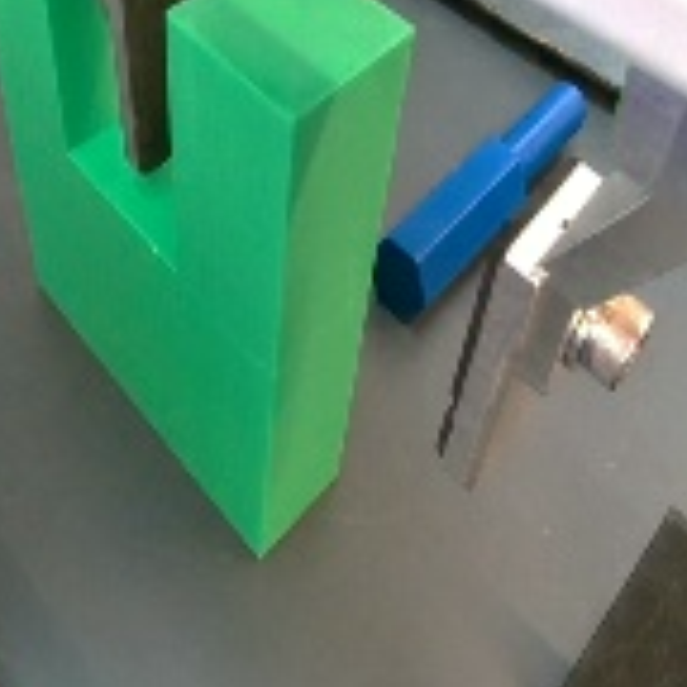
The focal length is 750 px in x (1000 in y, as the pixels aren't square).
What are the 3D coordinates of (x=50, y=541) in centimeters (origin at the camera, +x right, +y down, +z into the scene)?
(-7.4, 3.7, 18.0)

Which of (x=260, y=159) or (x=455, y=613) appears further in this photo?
(x=455, y=613)

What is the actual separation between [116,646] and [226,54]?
107 mm

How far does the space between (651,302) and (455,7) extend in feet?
0.442

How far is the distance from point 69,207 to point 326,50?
0.089 meters

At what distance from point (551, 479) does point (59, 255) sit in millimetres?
144

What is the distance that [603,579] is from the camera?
198 mm

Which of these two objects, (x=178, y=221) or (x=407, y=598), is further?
(x=407, y=598)

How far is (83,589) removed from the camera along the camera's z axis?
0.575 ft

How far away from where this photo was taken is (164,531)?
0.612 feet

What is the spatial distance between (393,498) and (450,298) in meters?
0.062

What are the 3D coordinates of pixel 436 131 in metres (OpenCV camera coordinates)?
(0.033, -0.058, 0.286)

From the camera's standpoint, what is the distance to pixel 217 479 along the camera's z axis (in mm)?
185

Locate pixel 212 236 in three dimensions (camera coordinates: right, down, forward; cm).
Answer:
(-2.5, -1.5, 14.2)

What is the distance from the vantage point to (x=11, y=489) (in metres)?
0.186

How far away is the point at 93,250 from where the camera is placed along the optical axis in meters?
0.184

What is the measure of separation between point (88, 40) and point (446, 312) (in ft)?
0.405

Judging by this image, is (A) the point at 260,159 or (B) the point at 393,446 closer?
(A) the point at 260,159

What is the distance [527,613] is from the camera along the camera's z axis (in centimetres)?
19.0

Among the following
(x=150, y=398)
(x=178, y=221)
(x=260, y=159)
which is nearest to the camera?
(x=260, y=159)

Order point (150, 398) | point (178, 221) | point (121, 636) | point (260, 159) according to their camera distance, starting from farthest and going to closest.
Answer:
1. point (150, 398)
2. point (121, 636)
3. point (178, 221)
4. point (260, 159)

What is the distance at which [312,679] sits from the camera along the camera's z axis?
17.2 centimetres

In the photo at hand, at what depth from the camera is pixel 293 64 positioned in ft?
0.396
